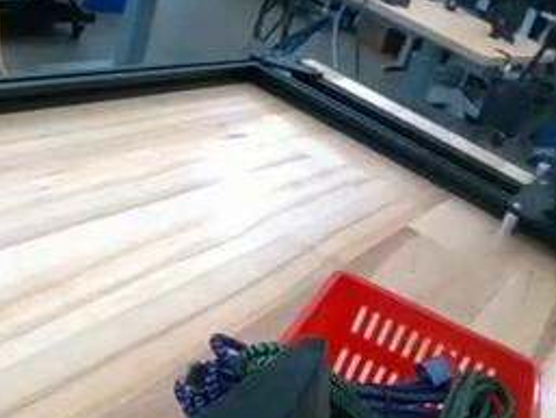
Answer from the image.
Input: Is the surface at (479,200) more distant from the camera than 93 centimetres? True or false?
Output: false
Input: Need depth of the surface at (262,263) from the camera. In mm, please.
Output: Roughly 448 millimetres from the viewpoint.
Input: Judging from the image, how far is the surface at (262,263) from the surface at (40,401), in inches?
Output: Estimated: 7.0 inches.
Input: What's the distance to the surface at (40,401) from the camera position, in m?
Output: I'd estimate 0.300 metres.
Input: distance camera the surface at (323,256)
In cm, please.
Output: Roughly 47.6 centimetres.
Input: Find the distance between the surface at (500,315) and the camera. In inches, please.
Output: It's about 18.9 inches away.
